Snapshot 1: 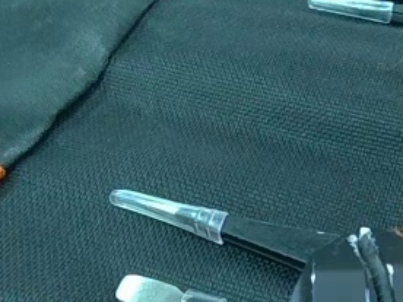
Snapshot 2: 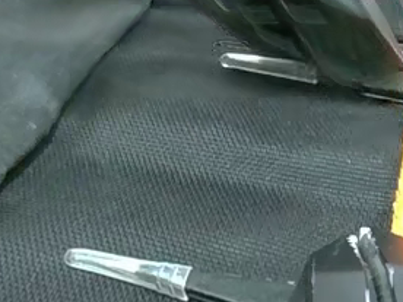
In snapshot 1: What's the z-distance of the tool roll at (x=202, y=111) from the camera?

about 13.5 cm

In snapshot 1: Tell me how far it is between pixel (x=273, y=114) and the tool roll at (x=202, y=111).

about 1.7 cm

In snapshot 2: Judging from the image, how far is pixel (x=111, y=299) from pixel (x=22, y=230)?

about 2.7 cm

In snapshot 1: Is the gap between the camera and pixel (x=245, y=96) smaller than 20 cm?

yes

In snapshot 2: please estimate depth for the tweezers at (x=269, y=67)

about 14.4 cm

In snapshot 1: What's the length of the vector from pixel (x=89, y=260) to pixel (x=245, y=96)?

about 5.0 cm

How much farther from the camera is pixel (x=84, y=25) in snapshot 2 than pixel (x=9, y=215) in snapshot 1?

4.4 cm

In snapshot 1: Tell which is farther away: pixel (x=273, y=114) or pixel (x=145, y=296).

pixel (x=273, y=114)

